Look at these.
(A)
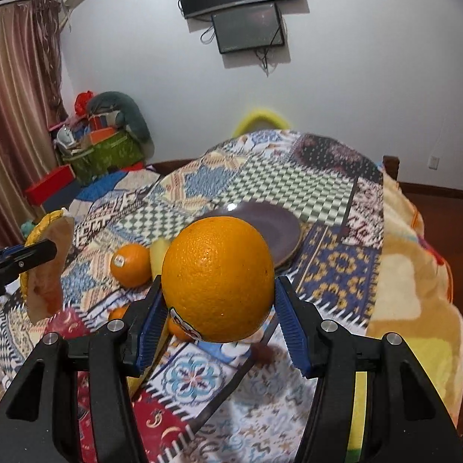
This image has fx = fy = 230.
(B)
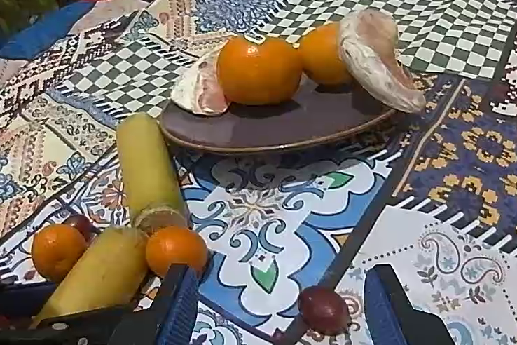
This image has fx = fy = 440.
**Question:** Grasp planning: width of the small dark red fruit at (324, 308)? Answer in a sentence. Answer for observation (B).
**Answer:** I'd say 2.4 centimeters.

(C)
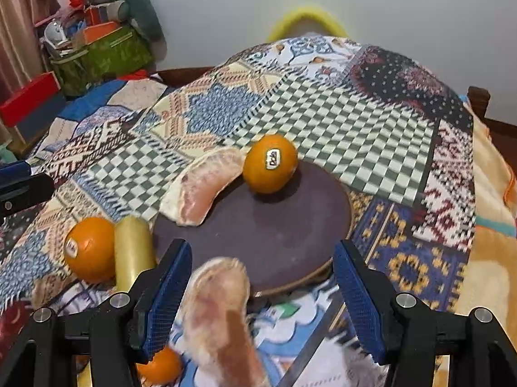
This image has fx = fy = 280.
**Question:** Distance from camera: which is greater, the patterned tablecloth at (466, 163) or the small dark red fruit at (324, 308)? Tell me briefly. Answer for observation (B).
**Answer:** Farther: the patterned tablecloth

